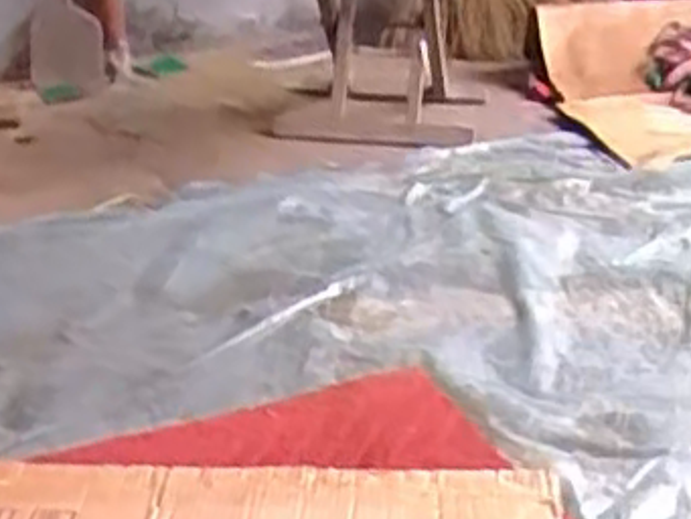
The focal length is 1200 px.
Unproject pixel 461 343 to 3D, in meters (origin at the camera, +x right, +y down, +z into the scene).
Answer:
(0.112, 0.082, 1.167)

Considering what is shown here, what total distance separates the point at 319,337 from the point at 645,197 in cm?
51.6

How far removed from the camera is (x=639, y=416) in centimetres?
104.5

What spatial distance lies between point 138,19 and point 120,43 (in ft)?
0.17

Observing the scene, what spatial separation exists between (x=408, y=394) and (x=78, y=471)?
0.29 metres

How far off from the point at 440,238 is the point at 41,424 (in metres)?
0.52

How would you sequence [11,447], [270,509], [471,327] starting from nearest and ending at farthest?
[270,509] → [11,447] → [471,327]

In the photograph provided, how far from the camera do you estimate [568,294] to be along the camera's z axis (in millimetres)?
1254

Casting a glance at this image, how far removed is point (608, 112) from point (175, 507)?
1.07 m

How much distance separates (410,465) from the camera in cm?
98.9

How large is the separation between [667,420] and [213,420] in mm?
394

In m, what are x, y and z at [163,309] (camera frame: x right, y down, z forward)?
(-0.187, 0.051, 1.235)

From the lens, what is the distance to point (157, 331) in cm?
120.4

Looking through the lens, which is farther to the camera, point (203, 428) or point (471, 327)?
point (471, 327)

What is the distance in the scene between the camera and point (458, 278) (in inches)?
50.90

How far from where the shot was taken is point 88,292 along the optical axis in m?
1.28

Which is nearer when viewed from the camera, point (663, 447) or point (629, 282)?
point (663, 447)

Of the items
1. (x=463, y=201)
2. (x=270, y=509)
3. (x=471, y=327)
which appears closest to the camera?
(x=270, y=509)

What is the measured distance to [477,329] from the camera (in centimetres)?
119.9

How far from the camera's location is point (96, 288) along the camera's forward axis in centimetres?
129.8

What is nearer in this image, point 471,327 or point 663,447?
point 663,447

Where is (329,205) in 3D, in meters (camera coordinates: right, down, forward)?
(-0.020, -0.067, 1.498)

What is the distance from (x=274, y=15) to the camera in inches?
81.59
